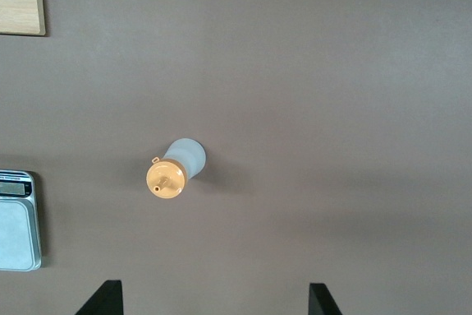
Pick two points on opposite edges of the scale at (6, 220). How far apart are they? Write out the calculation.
Real span ≈ 19.7 cm
Opposite edges: (7, 170), (7, 270)
Apparent span = 270 − 170 = 100 px
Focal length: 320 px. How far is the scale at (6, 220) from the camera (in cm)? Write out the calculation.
Depth = focal length × real span ÷ apparent span = 320 × 19.7 ÷ 100 = 63.0 cm
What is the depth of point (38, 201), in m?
0.616
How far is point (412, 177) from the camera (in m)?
0.584
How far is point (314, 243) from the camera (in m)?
0.623
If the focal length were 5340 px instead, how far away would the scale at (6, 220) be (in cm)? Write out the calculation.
Depth = focal length × real span ÷ apparent span = 5340 × 19.7 ÷ 100 = 1052.0 cm
